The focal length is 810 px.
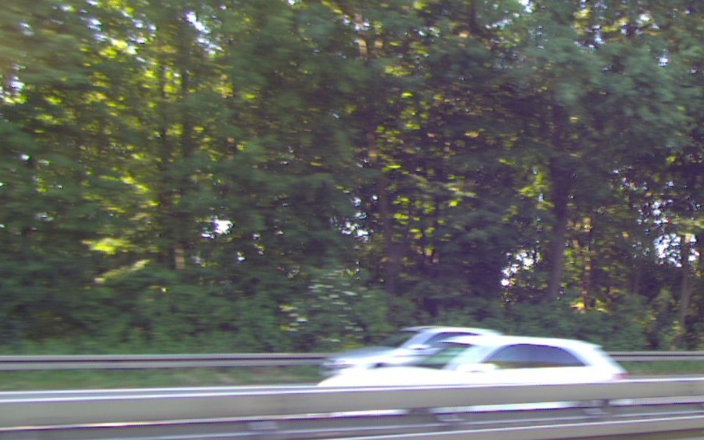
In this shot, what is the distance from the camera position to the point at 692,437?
685 centimetres

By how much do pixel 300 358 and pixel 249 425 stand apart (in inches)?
537

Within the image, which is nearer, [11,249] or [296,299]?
[11,249]

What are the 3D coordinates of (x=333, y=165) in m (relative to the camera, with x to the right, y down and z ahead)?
(-0.50, -1.51, 24.76)

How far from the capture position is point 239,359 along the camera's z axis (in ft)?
67.6

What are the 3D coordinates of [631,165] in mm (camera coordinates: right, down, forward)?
(11092, -2145, 31529)

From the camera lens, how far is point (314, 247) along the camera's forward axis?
82.0ft

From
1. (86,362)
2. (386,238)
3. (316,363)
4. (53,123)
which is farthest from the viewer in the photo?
(386,238)

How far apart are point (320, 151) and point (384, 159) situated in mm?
4655

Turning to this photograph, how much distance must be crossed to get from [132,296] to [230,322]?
9.71 feet

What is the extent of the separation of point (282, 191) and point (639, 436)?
18021 mm

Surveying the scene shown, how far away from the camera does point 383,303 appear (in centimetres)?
2577

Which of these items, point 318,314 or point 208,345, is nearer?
point 208,345

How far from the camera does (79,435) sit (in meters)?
7.06

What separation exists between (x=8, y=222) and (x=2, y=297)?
1.90 m

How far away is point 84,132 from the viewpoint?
22057 mm

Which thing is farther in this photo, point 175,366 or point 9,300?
point 9,300

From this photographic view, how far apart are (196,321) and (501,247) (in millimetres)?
11549

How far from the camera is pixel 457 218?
1021 inches

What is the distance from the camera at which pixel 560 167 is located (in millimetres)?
29527

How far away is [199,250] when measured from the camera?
996 inches

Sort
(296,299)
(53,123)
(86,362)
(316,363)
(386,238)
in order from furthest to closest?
(386,238)
(296,299)
(53,123)
(316,363)
(86,362)

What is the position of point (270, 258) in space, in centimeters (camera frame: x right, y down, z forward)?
(-230, 111, 2419)
